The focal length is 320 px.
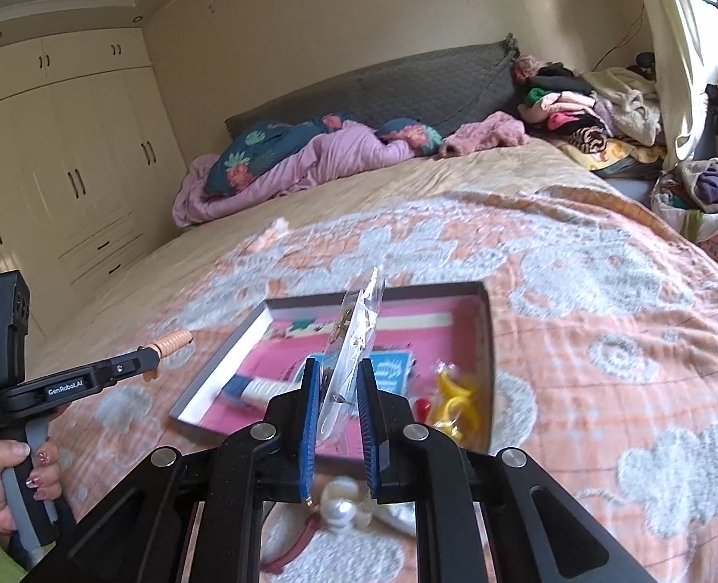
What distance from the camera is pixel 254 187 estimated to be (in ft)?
4.980

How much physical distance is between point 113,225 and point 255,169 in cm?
140.7

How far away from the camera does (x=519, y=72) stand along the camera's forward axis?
1.405 m

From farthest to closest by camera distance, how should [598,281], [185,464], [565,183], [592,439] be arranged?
1. [565,183]
2. [598,281]
3. [592,439]
4. [185,464]

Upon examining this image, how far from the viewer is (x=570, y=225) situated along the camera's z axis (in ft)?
1.582

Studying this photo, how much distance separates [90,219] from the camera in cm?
168.7

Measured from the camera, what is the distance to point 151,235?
7.372 ft

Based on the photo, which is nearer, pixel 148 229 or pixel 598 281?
pixel 598 281

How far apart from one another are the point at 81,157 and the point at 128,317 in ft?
6.416

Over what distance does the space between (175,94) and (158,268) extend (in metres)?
2.257

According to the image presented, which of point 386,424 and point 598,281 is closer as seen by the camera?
point 386,424

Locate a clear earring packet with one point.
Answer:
(359, 323)

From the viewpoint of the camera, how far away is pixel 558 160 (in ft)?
2.813

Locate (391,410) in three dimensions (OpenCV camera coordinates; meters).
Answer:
(0.010, 0.034, 0.089)

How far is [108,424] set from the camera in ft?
1.088

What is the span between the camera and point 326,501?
18.4 cm

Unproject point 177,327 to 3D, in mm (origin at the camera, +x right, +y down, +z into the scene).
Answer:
(-346, 69, 547)

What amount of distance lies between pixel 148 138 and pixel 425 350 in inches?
117.07

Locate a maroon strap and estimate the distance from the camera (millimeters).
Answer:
(299, 549), 175 millimeters
